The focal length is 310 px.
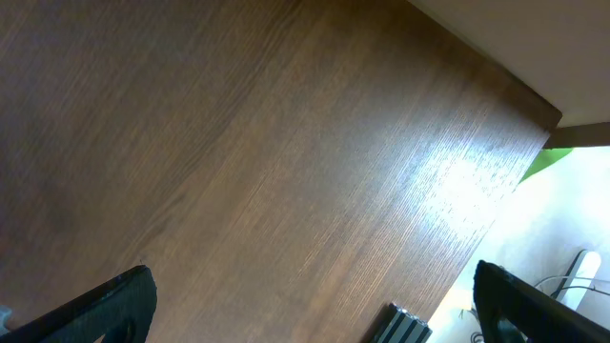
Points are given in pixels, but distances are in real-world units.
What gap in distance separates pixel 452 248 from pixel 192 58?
441 mm

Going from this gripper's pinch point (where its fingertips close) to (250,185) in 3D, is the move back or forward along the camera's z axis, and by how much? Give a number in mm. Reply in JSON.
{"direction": "forward", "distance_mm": 316}

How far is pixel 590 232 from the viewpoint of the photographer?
4.073 feet

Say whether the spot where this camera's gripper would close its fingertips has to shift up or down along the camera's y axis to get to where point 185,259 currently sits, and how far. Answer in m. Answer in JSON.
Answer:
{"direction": "down", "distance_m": 0.084}

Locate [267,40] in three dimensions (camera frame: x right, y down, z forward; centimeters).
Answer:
(-4.6, -17.0, 40.3)

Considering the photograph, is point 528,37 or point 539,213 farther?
point 539,213

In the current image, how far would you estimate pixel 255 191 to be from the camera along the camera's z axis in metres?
0.412

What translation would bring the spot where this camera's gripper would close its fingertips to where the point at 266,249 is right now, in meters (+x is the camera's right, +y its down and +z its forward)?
(-0.048, 0.072, 0.323)

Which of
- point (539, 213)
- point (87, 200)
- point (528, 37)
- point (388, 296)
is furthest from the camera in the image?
point (539, 213)

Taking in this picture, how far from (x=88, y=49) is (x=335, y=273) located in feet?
1.431

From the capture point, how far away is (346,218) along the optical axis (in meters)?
0.425

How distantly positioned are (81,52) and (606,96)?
654 millimetres

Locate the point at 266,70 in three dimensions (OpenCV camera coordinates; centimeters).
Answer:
(-4.7, -13.0, 40.4)

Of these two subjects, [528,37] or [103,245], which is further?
[103,245]

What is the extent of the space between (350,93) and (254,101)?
129mm

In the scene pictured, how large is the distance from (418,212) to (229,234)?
26.3 centimetres

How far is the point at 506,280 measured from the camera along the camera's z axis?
7.6cm

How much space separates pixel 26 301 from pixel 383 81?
0.551 meters

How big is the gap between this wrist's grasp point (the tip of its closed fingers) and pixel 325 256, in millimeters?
343

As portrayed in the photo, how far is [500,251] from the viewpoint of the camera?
1212 mm

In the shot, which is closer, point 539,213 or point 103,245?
point 103,245

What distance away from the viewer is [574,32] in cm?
32.5

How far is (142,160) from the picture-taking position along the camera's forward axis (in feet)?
1.303

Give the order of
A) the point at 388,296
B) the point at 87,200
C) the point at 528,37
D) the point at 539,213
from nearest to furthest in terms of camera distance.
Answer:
the point at 528,37 → the point at 87,200 → the point at 388,296 → the point at 539,213

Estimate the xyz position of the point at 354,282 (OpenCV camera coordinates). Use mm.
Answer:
(72, 157, 431)

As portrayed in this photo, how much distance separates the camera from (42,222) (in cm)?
39.3

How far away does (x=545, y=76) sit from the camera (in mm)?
401
